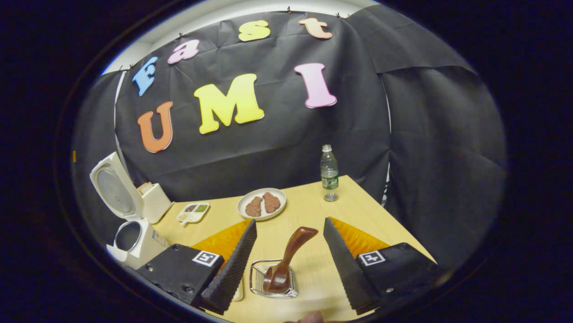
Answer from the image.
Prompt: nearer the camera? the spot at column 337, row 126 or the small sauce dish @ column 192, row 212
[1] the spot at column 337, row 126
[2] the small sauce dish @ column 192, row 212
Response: 2

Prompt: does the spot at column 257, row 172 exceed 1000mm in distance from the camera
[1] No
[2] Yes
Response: 1

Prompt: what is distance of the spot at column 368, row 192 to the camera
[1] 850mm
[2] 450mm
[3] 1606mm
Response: 1

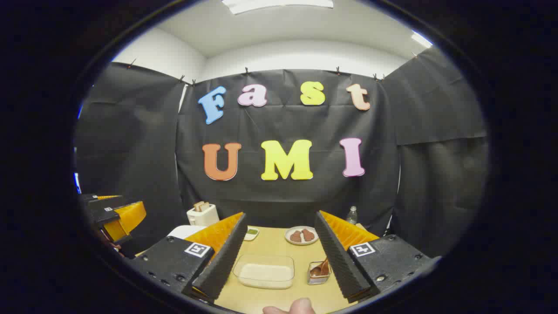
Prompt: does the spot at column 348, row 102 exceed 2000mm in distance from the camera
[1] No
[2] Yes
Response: 1

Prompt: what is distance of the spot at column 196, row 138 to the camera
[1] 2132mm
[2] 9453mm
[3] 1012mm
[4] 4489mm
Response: 3

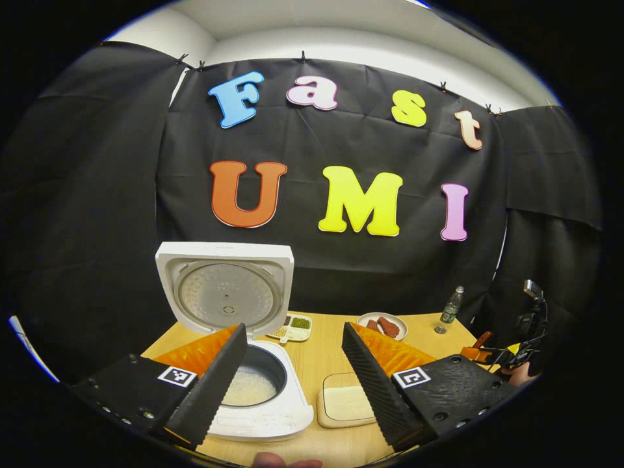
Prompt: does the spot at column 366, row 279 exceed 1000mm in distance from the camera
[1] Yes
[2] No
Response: 2

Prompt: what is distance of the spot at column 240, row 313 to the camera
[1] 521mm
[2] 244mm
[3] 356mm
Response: 3

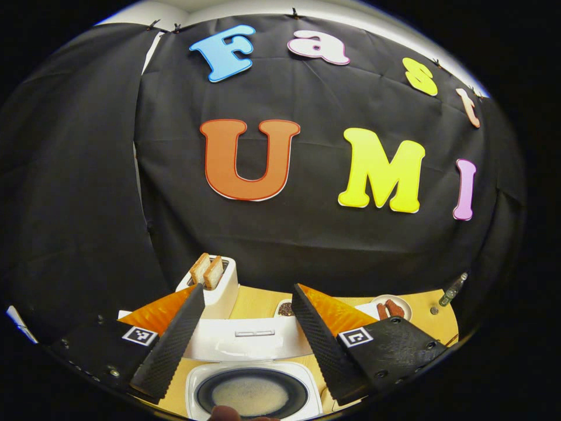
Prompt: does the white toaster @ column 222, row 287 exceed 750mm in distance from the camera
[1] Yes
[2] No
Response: 2

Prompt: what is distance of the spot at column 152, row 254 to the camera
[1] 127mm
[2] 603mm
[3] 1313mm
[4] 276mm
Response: 2

